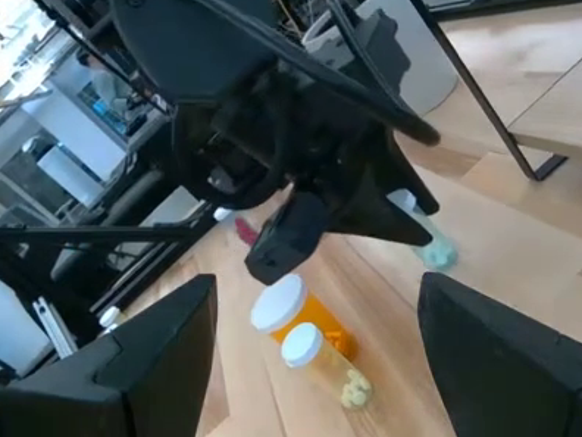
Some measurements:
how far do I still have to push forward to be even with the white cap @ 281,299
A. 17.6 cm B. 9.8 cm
A
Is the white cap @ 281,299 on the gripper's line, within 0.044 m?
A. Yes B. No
B
